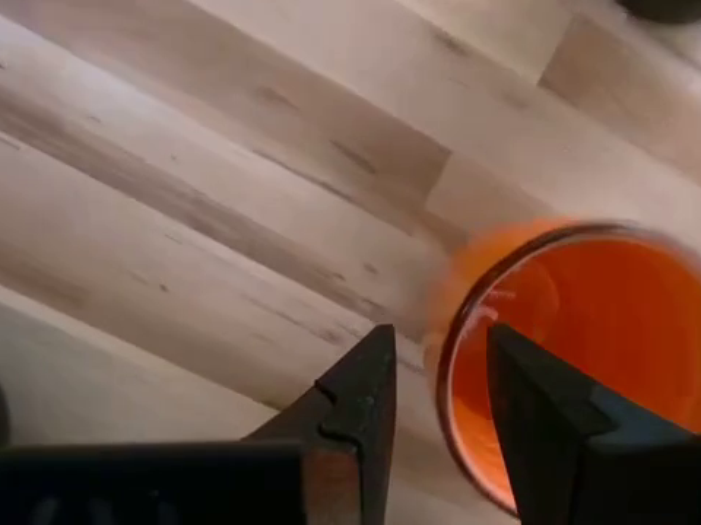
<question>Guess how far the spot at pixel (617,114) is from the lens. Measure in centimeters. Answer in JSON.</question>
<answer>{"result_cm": 20.9}</answer>
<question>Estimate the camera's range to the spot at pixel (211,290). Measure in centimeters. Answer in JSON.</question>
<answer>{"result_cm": 22.8}</answer>
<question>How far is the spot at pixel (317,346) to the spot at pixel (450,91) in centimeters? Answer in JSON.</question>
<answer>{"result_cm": 13.3}</answer>
